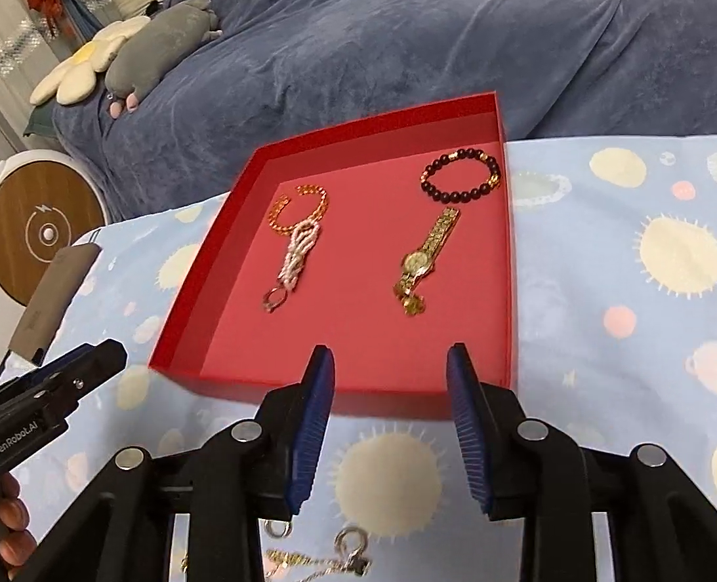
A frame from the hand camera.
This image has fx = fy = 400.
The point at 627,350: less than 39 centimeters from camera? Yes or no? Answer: Yes
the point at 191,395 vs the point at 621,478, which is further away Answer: point at 191,395
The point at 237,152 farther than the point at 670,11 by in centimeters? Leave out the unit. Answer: 49.2
